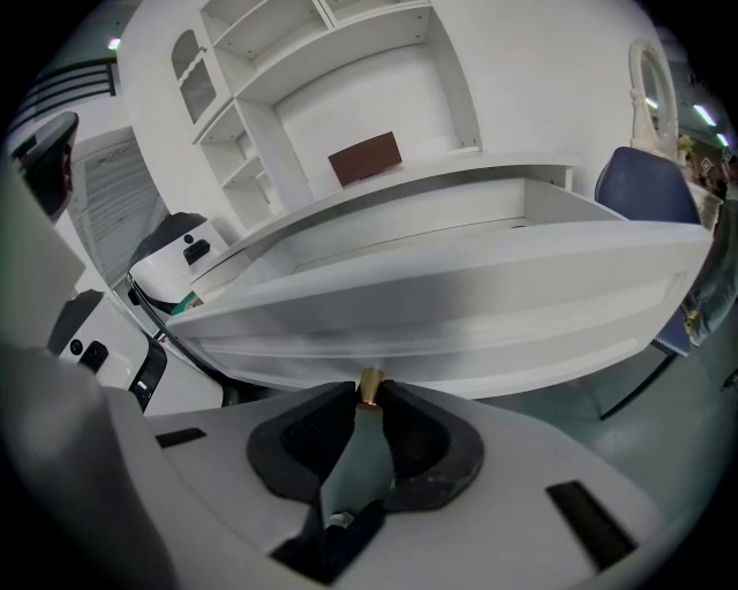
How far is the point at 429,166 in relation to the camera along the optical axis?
177 mm

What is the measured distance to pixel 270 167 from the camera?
0.49m

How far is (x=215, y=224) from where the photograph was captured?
0.91 metres

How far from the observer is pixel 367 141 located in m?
0.39

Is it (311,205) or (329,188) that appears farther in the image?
(329,188)

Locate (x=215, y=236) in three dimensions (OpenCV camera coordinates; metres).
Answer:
(-0.870, -0.334, 0.754)

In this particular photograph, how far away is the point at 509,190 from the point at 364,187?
0.27 m

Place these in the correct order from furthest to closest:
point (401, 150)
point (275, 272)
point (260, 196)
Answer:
point (260, 196)
point (401, 150)
point (275, 272)

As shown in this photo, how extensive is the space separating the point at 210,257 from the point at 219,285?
21.40 inches

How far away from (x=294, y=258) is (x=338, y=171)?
281 mm

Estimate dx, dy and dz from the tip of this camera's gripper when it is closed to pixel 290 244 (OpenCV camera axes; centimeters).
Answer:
(-18.8, -17.8, 28.3)

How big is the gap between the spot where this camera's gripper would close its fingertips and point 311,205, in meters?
0.23

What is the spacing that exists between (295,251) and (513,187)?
484 mm

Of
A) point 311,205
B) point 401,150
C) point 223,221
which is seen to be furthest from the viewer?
point 223,221

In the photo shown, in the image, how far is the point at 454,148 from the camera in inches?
20.50

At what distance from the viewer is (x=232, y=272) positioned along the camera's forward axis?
1.164 feet

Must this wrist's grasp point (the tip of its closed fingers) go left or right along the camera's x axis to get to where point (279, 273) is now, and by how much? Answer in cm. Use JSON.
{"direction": "left", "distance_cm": 19.7}

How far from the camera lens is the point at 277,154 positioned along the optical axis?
516 millimetres

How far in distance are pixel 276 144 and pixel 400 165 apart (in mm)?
514

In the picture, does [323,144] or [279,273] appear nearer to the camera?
[279,273]

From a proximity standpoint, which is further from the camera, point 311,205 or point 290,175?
point 290,175

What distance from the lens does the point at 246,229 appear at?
65.5 centimetres

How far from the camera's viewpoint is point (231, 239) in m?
0.97

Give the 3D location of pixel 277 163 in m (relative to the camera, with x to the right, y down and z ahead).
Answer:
(-0.354, -0.507, 0.519)

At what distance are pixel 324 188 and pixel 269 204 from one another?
0.33 metres

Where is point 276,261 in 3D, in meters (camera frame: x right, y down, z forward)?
(-0.211, -0.079, 0.358)
